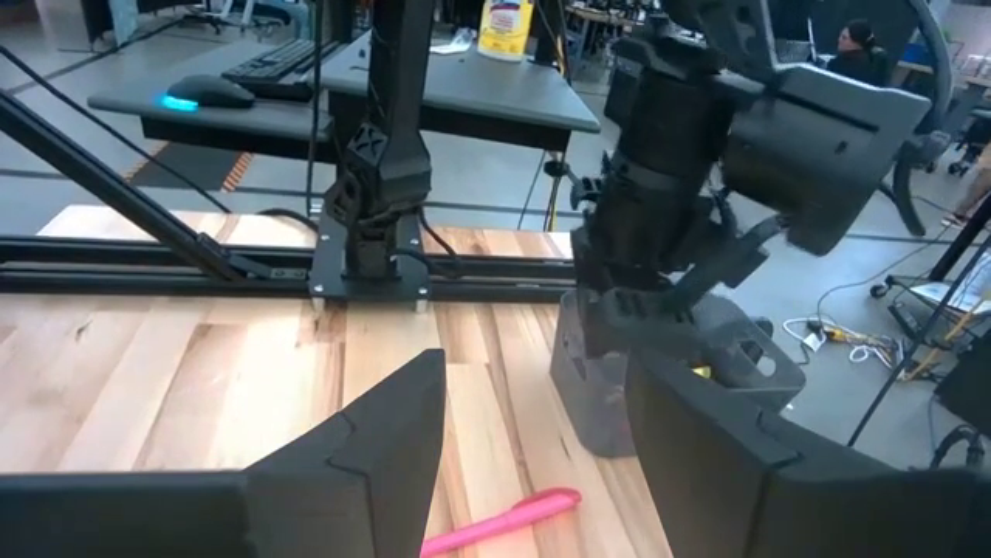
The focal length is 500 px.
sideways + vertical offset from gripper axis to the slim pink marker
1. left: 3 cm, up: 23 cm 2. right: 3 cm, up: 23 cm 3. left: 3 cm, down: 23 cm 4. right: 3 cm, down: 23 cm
4
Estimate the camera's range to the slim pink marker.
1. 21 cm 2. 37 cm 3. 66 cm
2
